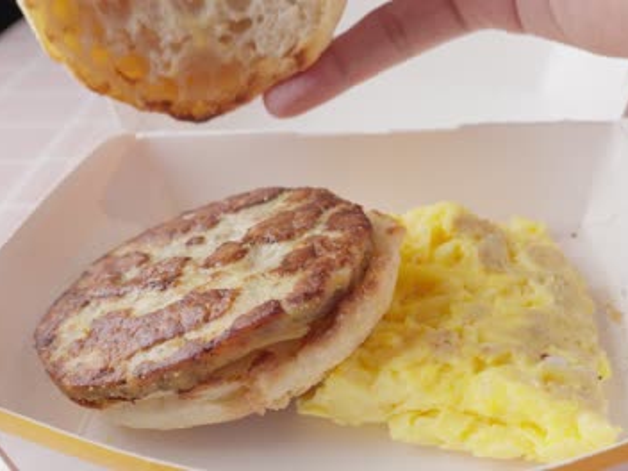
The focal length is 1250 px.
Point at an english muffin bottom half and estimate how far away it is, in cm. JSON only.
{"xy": [223, 309], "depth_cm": 31.3}
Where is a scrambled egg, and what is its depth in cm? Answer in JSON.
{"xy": [480, 347], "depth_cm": 33.3}
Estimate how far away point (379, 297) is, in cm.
32.6
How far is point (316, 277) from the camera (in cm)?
31.4
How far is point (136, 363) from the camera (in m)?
0.310
